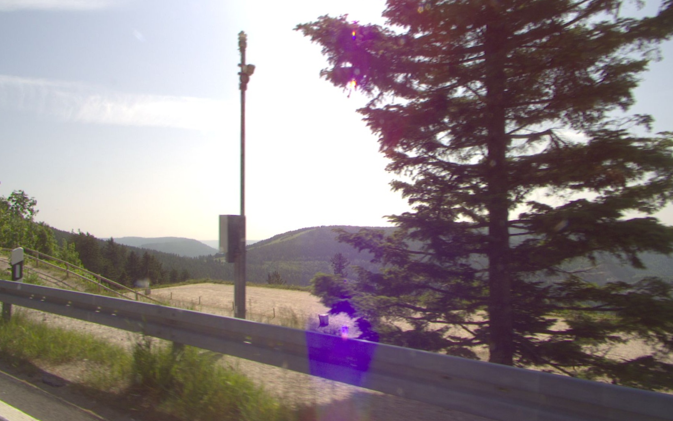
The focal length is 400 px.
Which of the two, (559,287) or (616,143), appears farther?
(559,287)

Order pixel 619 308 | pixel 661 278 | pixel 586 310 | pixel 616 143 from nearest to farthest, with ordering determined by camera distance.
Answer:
pixel 616 143 → pixel 619 308 → pixel 661 278 → pixel 586 310

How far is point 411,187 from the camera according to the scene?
9.17m

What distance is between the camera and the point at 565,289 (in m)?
7.36

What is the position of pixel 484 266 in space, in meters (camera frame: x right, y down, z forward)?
(2.48, 0.91, 6.66)

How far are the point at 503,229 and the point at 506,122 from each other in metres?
1.70

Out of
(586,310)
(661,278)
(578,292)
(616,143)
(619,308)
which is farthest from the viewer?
(586,310)

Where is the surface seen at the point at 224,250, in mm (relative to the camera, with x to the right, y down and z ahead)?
(-1845, 624, 6548)

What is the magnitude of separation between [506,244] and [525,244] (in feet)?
3.85

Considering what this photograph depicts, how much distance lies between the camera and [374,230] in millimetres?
9213

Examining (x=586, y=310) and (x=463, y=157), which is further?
(x=586, y=310)

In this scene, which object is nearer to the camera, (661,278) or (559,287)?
(661,278)

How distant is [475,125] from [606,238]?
2.49m

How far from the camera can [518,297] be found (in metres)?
7.36

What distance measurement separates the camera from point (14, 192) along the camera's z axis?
17.0 m

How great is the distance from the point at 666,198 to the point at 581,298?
2108mm

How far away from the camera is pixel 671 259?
4439 mm

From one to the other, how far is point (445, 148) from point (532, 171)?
218 cm

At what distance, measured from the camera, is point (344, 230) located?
810 centimetres

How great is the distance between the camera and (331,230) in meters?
8.13

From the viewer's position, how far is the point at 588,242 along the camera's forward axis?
4.87m

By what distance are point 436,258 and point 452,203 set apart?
197 centimetres

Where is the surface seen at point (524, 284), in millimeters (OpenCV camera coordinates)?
(3208, 1211, 6715)
